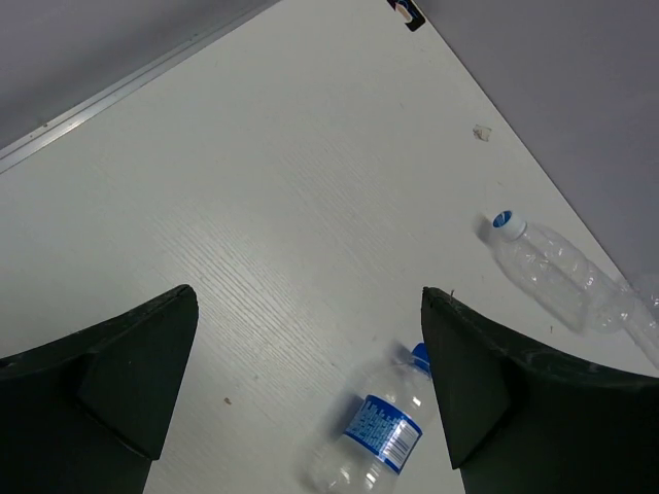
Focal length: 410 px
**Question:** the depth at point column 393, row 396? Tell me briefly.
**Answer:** 15.5 inches, roughly.

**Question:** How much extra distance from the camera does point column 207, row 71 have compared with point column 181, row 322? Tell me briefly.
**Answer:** 10.0 inches farther.

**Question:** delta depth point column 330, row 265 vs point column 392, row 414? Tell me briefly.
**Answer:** 2.3 inches, approximately.

